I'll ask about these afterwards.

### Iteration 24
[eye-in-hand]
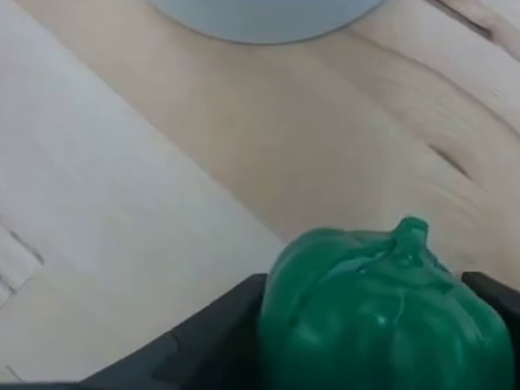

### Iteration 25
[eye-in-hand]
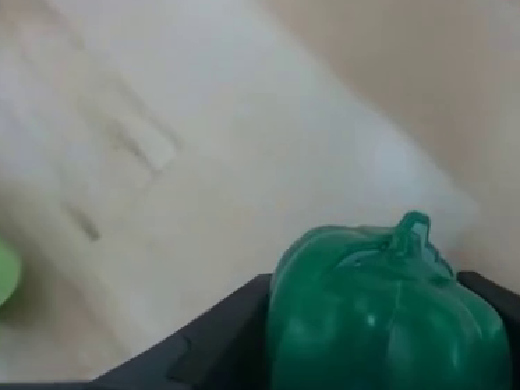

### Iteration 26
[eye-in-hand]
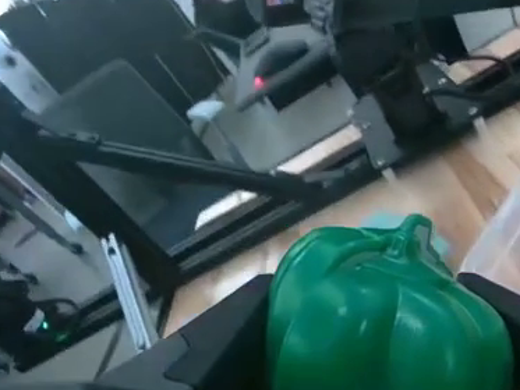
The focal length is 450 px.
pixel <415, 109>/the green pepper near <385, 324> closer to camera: The green pepper near <385, 324>.
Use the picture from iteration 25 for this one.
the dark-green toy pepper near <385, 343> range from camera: 2.5 inches.
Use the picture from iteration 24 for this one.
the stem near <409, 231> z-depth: 3.0 inches.
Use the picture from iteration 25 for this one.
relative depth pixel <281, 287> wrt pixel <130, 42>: -2.3 inches.
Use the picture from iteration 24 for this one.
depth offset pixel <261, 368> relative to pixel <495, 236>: -0.9 inches.
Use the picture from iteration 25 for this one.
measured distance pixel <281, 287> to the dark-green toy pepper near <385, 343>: 0.9 inches.
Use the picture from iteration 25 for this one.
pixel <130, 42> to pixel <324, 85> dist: 2.4 inches.
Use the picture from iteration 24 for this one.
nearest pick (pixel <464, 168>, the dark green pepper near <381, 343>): The dark green pepper near <381, 343>.
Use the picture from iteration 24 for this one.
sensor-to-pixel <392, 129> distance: 4.5 inches.
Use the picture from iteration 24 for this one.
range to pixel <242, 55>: 4.9 inches.
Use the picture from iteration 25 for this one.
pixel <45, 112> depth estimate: 5.8 inches.
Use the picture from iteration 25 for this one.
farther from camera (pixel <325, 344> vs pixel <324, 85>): Pixel <324, 85>.
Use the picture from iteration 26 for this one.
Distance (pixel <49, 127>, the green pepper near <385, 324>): 19.8 inches.
